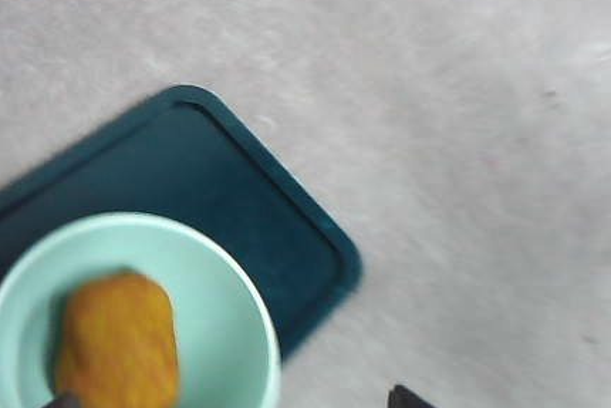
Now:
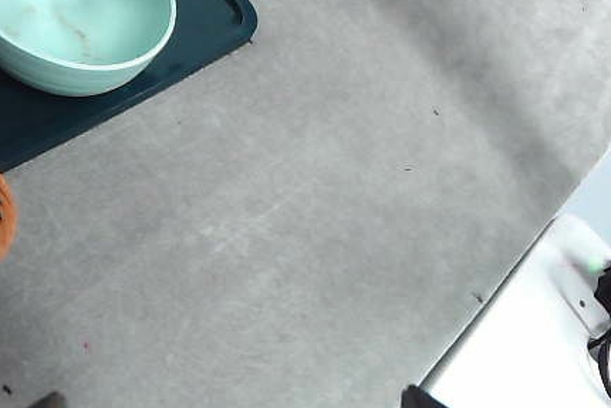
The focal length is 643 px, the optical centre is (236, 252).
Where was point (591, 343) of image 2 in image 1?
out of view
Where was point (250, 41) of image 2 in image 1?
[354, 293]
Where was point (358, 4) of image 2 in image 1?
[481, 198]
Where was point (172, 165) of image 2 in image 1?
out of view
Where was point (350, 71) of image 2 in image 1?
[480, 304]
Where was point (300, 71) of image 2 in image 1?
[419, 321]
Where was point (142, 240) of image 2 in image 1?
out of view
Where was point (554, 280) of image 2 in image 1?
out of view
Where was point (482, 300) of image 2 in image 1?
out of view
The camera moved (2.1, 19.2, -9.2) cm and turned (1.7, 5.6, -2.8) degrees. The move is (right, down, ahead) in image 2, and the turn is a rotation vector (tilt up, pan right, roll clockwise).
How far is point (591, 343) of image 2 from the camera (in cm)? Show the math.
Match in image 1: out of view, so can't triangulate
Estimated depth ≈ 48.0 cm
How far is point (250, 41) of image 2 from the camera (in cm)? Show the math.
Match in image 1: (354, 293)
Lens distortion: small
Corrected for the turn = (354, 293) rotated by (-1.7, -5.6, 2.8) degrees = (288, 316)
Parallax in y = 316 - 41 = 275 px
Pixels from centre = 316 - 252 = 64 px
Depth = (focal length · move down - pixels from centre · move ahead) / parallax = (643 · 19.2 - 64 · (-9.2)) / 275 = (12345.6 - (-588.8)) / 275 = 12934.4 / 275 = 47.0 cm
